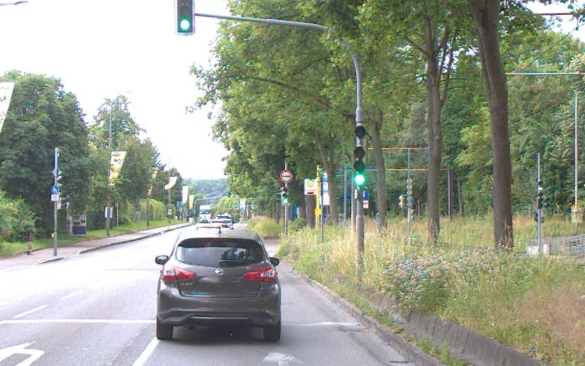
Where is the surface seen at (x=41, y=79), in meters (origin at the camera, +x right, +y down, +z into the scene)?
(-15.23, -5.98, 65.81)

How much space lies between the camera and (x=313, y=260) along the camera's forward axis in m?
35.3

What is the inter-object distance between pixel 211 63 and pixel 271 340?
2074cm

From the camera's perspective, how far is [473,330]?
41.2 feet

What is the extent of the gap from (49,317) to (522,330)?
34.9ft

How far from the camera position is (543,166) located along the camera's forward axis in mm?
67541

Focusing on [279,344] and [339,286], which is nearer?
[279,344]

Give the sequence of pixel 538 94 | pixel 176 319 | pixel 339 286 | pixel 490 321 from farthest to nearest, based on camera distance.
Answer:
pixel 538 94 > pixel 339 286 > pixel 176 319 > pixel 490 321

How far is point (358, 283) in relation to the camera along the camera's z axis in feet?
71.6

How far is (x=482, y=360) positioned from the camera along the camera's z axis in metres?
11.6

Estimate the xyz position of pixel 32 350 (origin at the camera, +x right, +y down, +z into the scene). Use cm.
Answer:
(-335, 206, 1389)

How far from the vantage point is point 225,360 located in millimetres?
13106

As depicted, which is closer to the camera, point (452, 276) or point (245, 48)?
point (452, 276)

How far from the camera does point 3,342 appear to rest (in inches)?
582

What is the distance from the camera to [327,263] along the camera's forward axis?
32.2 meters

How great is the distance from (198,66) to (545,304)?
2474 cm

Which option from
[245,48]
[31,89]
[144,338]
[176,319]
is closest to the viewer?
[176,319]

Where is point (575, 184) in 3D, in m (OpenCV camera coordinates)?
(15.99, 0.11, 61.83)

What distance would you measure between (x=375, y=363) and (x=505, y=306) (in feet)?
5.73

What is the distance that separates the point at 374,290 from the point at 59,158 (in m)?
36.7

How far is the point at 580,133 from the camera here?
6681cm

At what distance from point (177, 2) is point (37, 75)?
4406 cm

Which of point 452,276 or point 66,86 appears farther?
point 66,86
